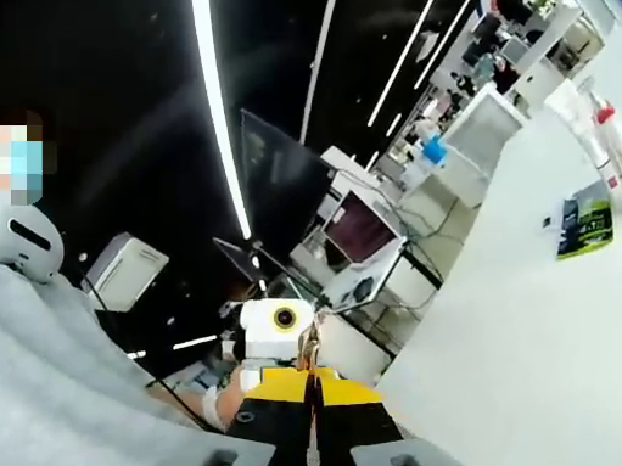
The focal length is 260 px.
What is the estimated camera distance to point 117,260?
2005 millimetres

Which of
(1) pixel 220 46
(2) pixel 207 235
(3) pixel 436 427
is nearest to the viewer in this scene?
(3) pixel 436 427

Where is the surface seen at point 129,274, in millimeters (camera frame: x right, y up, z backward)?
(-1959, -402, -2256)

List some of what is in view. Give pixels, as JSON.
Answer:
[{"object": "white worktop", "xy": [536, 353]}, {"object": "dark flat packet", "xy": [582, 229]}]

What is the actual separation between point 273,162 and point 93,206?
2.108 m

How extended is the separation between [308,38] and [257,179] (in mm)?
2552

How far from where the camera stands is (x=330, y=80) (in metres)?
3.451

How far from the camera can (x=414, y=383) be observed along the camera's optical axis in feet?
1.280

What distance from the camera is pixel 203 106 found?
2.152 meters

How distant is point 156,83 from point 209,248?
9.360 feet

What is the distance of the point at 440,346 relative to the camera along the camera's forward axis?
41.9 cm

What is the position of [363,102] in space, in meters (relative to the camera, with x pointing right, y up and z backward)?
(1.059, 2.677, -4.715)

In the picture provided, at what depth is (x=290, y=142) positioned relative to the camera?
692 millimetres

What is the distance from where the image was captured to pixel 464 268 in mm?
562

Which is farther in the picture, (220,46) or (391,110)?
(391,110)

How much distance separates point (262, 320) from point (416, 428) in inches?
11.73

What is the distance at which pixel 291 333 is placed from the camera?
0.231 m

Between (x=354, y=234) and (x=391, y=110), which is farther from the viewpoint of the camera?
(x=391, y=110)
